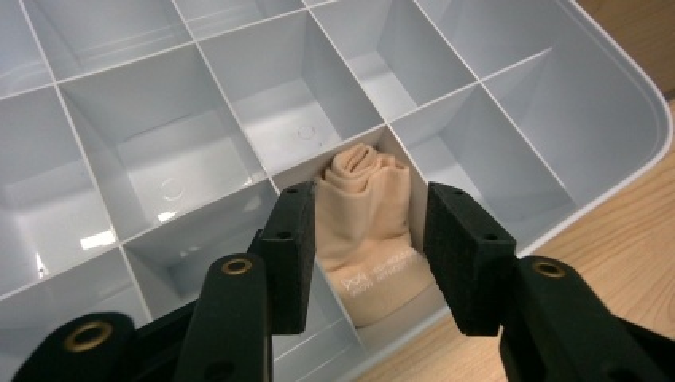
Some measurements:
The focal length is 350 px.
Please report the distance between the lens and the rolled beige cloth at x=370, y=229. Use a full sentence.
The distance between the lens and the rolled beige cloth at x=370, y=229 is 16.3 centimeters.
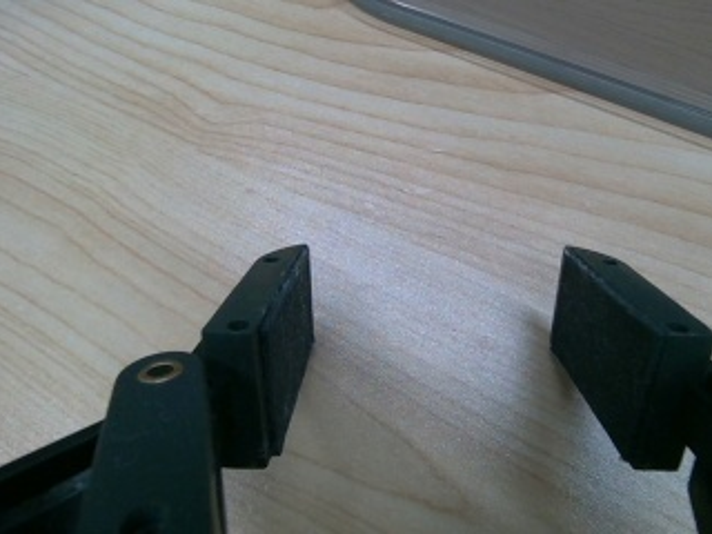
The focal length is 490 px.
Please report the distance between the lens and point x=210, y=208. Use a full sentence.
The distance between the lens and point x=210, y=208 is 12.9 centimeters.
